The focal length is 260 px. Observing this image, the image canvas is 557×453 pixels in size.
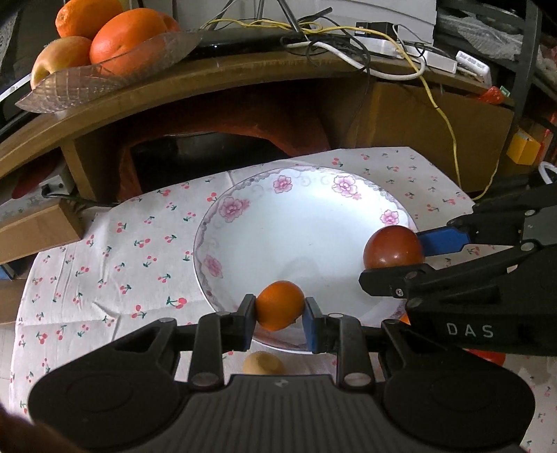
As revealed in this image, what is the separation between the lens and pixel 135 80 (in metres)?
0.197

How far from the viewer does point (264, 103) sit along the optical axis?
35.3cm

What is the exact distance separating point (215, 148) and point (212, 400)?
0.364m

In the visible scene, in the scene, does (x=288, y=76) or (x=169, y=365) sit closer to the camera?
(x=169, y=365)

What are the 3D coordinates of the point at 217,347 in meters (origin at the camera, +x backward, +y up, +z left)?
(-0.077, -0.034, 0.020)

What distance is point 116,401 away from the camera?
43mm

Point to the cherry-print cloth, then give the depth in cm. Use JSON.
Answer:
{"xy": [104, 251], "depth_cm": 23.1}

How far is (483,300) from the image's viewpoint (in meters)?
0.069

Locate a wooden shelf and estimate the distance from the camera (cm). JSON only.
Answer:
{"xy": [209, 80], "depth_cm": 21.6}

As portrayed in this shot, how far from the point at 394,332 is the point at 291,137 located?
34.7 centimetres

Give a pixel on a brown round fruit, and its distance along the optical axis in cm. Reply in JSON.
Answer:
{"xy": [263, 363], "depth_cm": 14.7}

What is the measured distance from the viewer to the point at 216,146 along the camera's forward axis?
1.175 feet

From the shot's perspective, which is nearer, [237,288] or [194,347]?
[194,347]

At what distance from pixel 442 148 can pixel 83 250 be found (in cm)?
57.0

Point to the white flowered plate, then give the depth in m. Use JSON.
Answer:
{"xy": [244, 213], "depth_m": 0.240}

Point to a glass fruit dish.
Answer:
[104, 70]

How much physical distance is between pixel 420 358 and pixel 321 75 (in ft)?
1.014

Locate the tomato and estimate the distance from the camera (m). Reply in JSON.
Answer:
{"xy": [393, 247], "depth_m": 0.151}

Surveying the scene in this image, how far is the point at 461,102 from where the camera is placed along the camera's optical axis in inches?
12.82

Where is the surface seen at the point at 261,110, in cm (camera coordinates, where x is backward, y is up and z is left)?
(-34.1, 18.8, 2.7)

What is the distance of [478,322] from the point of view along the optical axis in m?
0.063

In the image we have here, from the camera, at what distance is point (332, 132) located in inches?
18.41

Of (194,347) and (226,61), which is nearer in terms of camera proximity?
(194,347)
